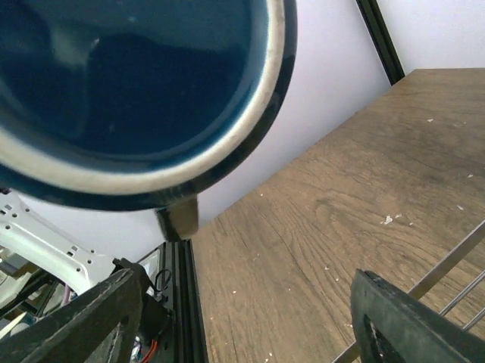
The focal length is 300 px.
Quick one: is the mug at column 135, row 101 leftward of the tool tip? Return a boolean.
Answer:
True
Could you estimate how far the mug at column 135, row 101 is from the camera, in cm?
Answer:
6.6
